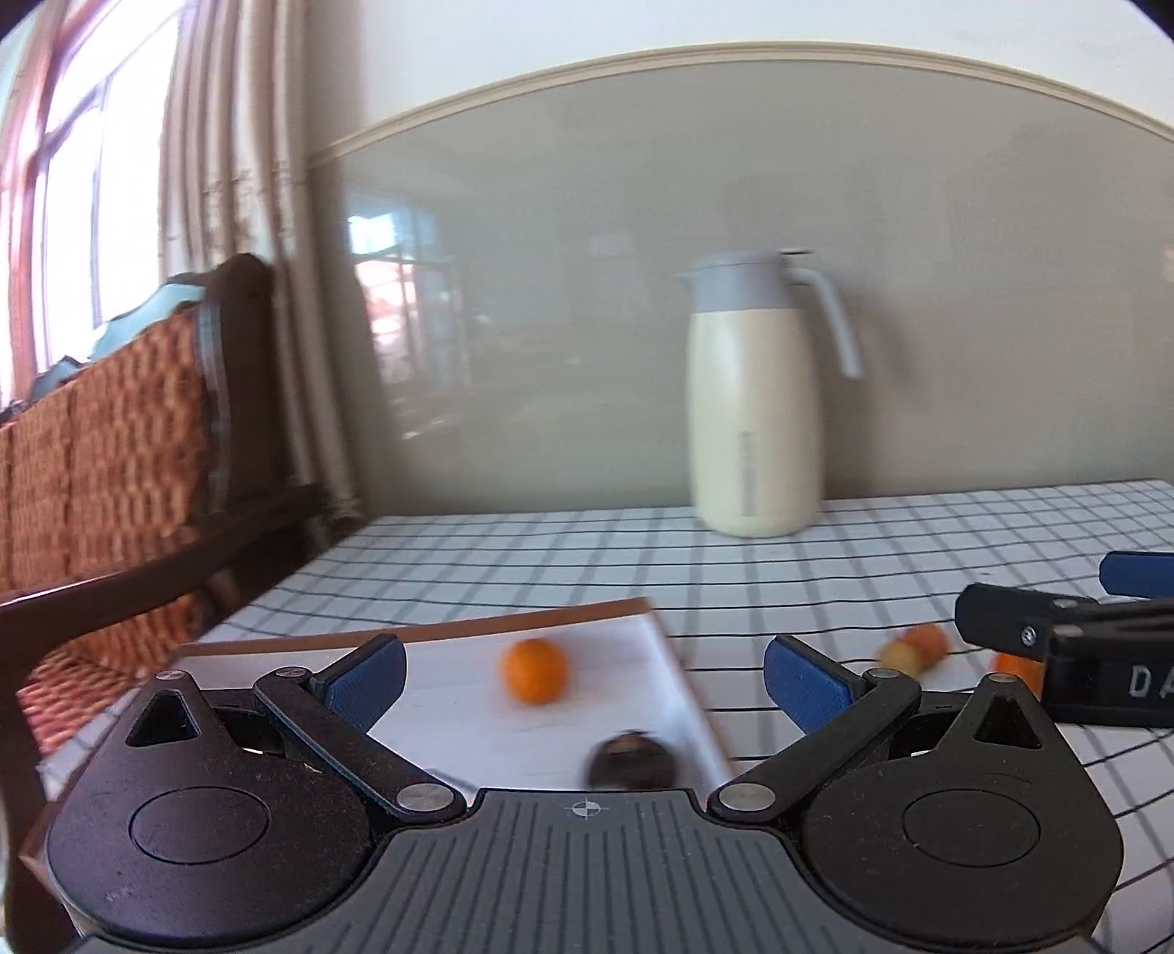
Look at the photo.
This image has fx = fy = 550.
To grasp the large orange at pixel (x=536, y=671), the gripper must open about 4 cm.
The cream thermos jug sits 48 cm from the camera.
